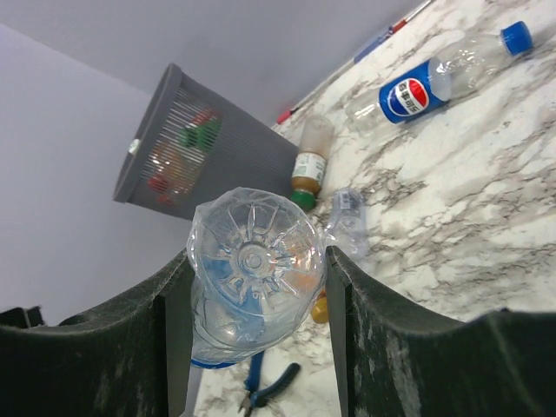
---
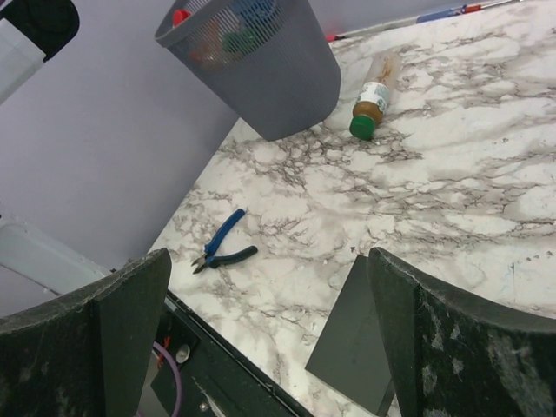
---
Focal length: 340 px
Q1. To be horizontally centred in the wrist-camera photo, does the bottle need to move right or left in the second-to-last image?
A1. left

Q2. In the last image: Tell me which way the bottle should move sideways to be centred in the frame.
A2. left

